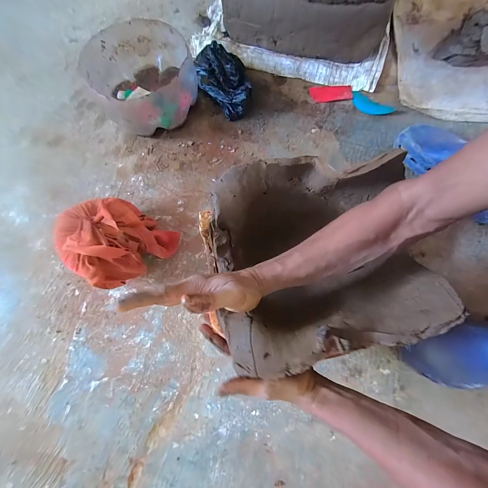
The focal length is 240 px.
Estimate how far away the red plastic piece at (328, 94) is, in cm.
62.9
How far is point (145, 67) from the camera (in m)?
0.516
